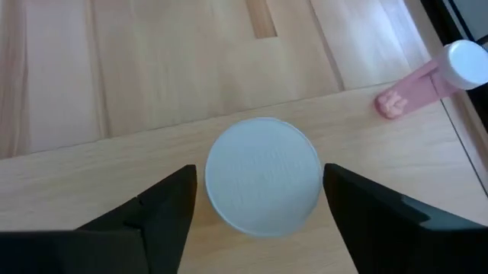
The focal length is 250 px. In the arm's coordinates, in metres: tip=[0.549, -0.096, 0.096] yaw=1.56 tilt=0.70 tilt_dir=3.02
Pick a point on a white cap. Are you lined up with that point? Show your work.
White cap: pixel (263, 176)
Where the gripper would land if lowered straight down: (266, 177)
Gap right in the image: about -0.002 m
Gap up in the image: about -0.001 m
Image right, in the arm's axes = (cos(yaw), sin(yaw)) = (cos(1.56), sin(1.56)) = (0.011, 1.000)
Image up, in the arm's axes = (-sin(yaw), cos(yaw)) = (-1.000, 0.011)
Move = gap right * image right + gap up * image up = -0.002 * (0.011, 1.000) + (-0.001) * (-1.000, 0.011) = (0.001, -0.002) m
Target = tip + move = (0.549, -0.096) + (0.001, -0.002) = (0.550, -0.098) m
Length of the move = sqrt(0.001^2 + (-0.002)^2) = 0.002 m
Lined up (within 0.02 m)? 0.002 < 0.02, so yes
